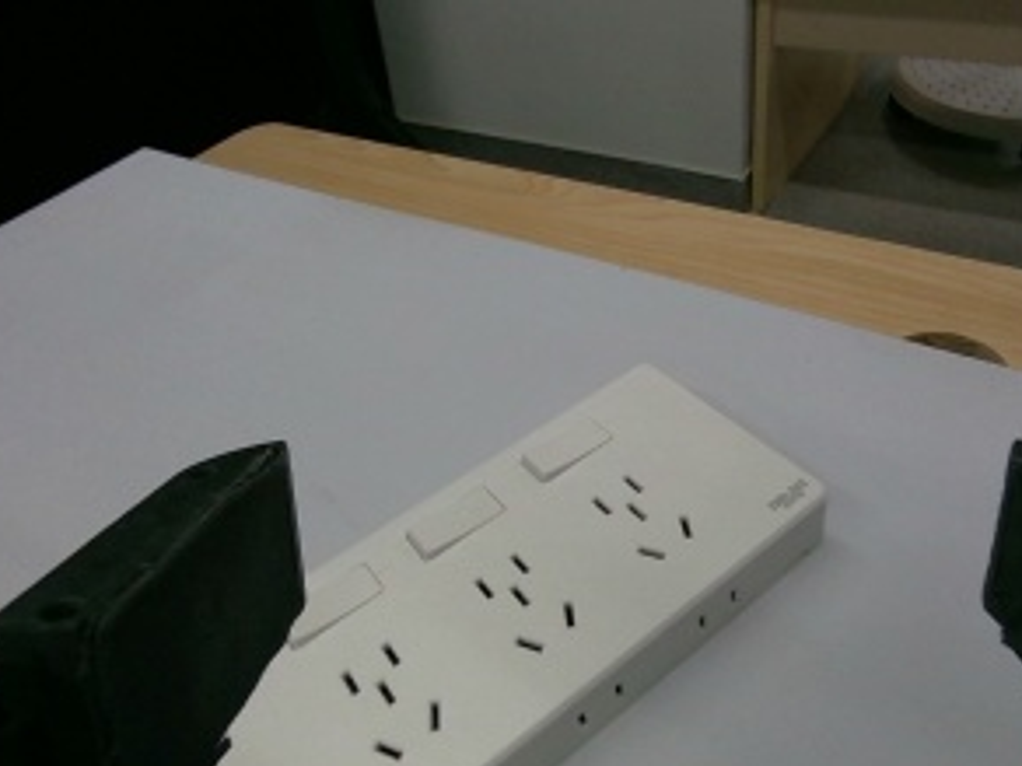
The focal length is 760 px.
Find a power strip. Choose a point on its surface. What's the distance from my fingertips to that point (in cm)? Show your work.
Where the fingertips would meet: pixel (636, 463), depth ≈ 11.2 cm
Power strip: pixel (537, 613), depth ≈ 21.2 cm
Ahead = object depth - fingertip depth = 21.2 - 11.2 = 10.0 cm
Right of the fingertips ≈ -2.0 cm
Down from the fingertips ≈ 4.8 cm
Total distance = √(ahead² + right² + down²) = √(10.0² + (-2.0)² + 4.8²) = 11.3 cm
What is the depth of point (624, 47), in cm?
144.3
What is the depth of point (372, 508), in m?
0.279
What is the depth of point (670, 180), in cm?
157.9
